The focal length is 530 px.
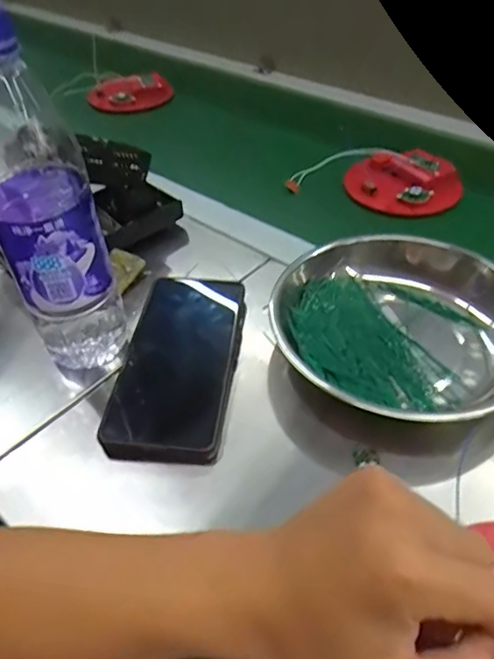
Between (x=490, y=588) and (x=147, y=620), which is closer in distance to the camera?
(x=490, y=588)

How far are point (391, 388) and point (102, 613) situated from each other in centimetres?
22.7

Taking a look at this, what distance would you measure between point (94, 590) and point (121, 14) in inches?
41.91

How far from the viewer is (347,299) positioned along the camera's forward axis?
427 mm

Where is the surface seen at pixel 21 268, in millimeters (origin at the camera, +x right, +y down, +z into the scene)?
(-140, -38, 327)

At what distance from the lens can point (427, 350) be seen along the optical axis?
0.398 metres

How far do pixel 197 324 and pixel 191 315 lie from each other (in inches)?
0.45

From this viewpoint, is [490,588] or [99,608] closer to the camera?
[490,588]

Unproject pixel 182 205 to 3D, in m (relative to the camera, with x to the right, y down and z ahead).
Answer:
(-0.064, -0.123, 0.527)

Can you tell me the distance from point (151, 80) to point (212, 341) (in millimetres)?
563

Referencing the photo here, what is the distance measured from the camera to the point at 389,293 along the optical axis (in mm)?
449

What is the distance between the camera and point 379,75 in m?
1.120

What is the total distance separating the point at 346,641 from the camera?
200mm

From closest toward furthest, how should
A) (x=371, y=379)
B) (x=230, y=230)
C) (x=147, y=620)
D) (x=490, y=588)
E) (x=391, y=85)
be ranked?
(x=490, y=588) → (x=147, y=620) → (x=371, y=379) → (x=230, y=230) → (x=391, y=85)

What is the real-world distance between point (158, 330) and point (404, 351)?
7.24 inches

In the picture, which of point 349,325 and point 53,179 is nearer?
point 53,179

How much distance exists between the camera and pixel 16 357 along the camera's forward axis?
0.596m

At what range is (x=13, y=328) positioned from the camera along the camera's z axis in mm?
583

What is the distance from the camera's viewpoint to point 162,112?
83.7 cm

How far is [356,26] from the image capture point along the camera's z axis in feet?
3.703

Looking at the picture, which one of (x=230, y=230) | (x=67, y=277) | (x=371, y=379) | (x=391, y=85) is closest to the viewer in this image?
(x=67, y=277)

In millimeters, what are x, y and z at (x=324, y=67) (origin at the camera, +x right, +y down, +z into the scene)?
(171, -577, 1165)

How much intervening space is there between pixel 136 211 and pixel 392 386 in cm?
29.0
